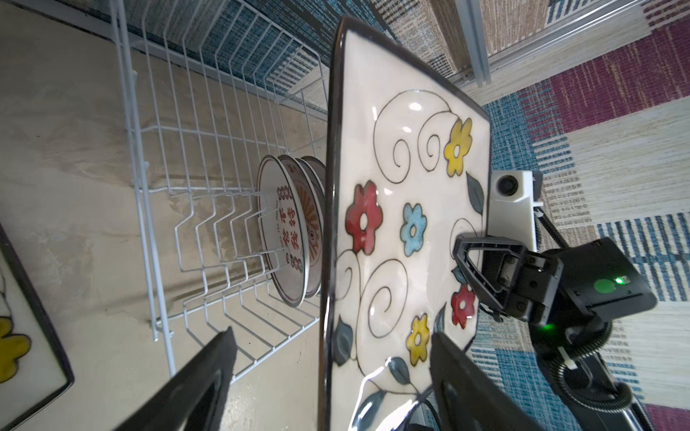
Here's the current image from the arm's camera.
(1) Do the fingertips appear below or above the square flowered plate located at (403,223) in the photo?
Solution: Below.
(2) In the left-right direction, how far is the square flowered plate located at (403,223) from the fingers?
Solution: 4.4 centimetres to the right.
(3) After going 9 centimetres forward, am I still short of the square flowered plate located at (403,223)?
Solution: Nope.
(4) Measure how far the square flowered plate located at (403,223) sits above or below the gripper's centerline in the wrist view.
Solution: 1.2 centimetres up.
